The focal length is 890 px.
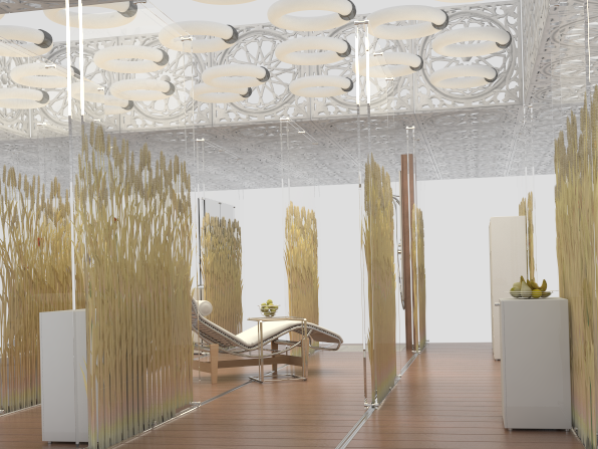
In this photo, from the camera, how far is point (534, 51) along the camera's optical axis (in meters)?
8.39

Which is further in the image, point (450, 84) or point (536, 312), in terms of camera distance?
point (450, 84)

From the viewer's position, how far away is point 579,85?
426 cm

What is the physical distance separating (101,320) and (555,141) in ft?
9.80

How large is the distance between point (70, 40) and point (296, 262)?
5.37 m

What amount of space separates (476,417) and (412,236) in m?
4.79

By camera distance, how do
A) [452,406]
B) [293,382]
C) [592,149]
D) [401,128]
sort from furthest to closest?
1. [401,128]
2. [293,382]
3. [452,406]
4. [592,149]

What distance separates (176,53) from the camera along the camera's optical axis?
5.98m

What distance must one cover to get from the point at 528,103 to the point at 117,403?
687 centimetres

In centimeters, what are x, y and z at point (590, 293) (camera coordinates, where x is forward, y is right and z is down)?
(400, 130, 31)

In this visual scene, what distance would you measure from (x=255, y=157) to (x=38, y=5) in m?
7.70

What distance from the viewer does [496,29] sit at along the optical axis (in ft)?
26.8

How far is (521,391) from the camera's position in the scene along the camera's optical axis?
16.2 ft

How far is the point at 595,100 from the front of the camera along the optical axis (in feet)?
13.5

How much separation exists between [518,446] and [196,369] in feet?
8.00

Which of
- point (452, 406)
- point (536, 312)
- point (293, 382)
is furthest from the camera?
point (293, 382)

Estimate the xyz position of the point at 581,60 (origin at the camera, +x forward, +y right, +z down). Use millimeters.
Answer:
(4162, 1294, -747)

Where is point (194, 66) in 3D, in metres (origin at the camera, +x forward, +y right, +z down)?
(11.13, -1.30, -1.95)

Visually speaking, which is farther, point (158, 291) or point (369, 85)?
point (369, 85)

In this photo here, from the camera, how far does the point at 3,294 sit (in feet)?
19.8

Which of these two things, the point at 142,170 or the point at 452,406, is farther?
the point at 452,406

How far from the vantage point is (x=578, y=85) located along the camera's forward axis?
4304 millimetres

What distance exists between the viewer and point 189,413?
588 centimetres
